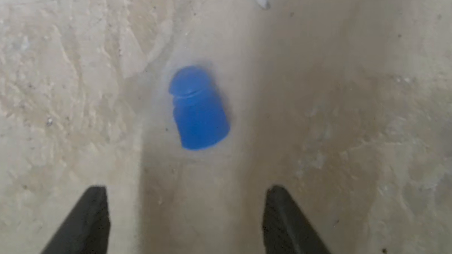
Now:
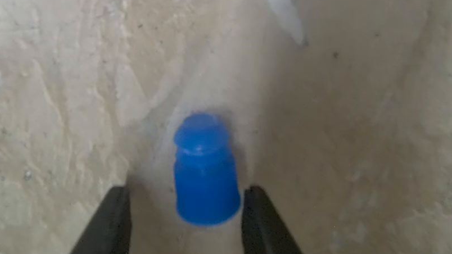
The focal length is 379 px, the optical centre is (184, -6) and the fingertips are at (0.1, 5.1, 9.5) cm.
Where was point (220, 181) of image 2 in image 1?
[205, 113]
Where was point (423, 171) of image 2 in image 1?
[366, 106]
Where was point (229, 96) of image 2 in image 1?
[210, 50]
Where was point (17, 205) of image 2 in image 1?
[41, 148]
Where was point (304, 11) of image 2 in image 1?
out of view
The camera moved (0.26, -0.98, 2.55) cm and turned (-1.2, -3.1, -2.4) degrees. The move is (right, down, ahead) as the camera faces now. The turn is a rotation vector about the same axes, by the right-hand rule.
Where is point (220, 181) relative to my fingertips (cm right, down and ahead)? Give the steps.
Match in image 1: (205, 113)
Lens distortion: small
Corrected for the turn = (205, 113) rotated by (1.2, 3.1, 2.4) degrees = (221, 106)
Parallax in y = 106 − 181 = -75 px
Pixels from centre = 106 − (-6) = 112 px
Depth = (focal length × move down − pixels from centre × move ahead) ÷ parallax = (379 × (-0.98) − 112 × 2.55) ÷ (-75) = (-371.42 − 285.6) ÷ (-75) = -657.02 ÷ (-75) = 8.8 cm
Right of the camera ≈ 0.8 cm
Down from the camera ≈ 4.0 cm
Offset = (right, down, depth) − fingertips = (0.8, 4.0, 8.8) − (0.1, 5.1, 9.5) = (0.7, -1.1, -0.7) cm
Would the fingertips close on that exact spot? maybe
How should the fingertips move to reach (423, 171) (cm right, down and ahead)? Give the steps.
Match in image 1: (366, 106)
Lens distortion: small
Corrected for the turn = (366, 106) rotated by (1.2, 3.1, 2.4) degrees = (386, 108)
Parallax in y = 108 − 171 = -63 px
Pixels from centre = 108 − (-6) = 114 px
Depth = (focal length × move down − pixels from centre × move ahead) ÷ parallax = (379 × (-0.98) − 114 × 2.55) ÷ (-63) = (-371.42 − 290.7) ÷ (-63) = -662.12 ÷ (-63) = 10.5 cm
Right of the camera ≈ 6.6 cm
Down from the camera ≈ 4.6 cm
Offset = (right, down, depth) − fingertips = (6.6, 4.6, 10.5) − (0.1, 5.1, 9.5) = (6.5, -0.5, 1.0) cm
Would the fingertips close on that exact spot? no
